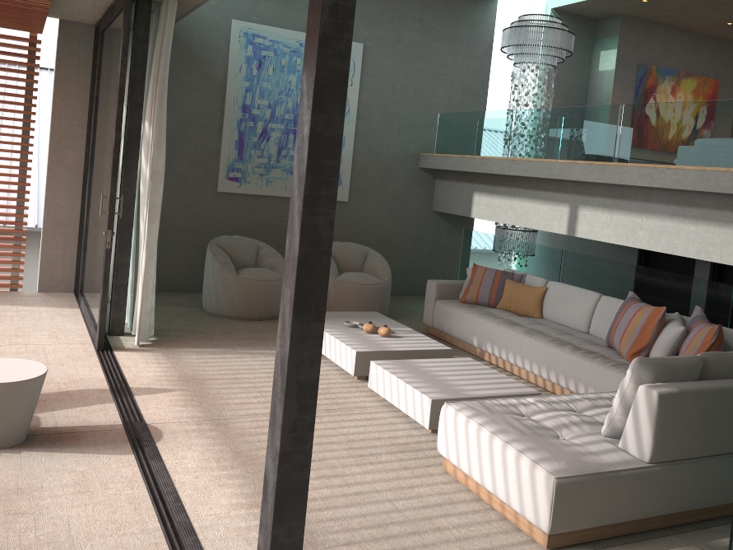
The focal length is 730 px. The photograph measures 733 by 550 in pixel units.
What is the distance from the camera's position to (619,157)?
22.4 ft

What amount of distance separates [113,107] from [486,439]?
13.9 ft

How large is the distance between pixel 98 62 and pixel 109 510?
17.2ft

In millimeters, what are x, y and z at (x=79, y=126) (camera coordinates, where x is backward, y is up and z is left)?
(-7920, 1631, 3155)

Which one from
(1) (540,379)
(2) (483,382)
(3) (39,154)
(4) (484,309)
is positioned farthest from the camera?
(3) (39,154)

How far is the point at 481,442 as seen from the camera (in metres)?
3.89

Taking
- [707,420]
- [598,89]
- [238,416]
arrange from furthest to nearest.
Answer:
[598,89]
[238,416]
[707,420]

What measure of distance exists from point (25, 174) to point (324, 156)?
6.57 meters

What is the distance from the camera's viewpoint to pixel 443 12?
9590 millimetres

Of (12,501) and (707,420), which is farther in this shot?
(707,420)

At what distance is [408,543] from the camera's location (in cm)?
345

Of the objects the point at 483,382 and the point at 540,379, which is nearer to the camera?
the point at 483,382

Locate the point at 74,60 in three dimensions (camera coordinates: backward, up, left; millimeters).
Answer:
(-7778, 2328, 3179)

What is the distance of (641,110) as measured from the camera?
21.6 feet

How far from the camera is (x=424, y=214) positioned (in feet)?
32.8

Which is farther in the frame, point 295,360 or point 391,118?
point 391,118

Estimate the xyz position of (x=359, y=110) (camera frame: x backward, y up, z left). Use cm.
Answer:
(-932, 214, 9)

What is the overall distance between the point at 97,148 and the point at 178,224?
1693mm

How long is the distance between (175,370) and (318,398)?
1.17 m

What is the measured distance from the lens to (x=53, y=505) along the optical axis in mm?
3522

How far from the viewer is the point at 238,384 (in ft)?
18.0

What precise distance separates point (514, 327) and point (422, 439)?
2118mm

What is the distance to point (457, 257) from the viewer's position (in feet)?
34.0
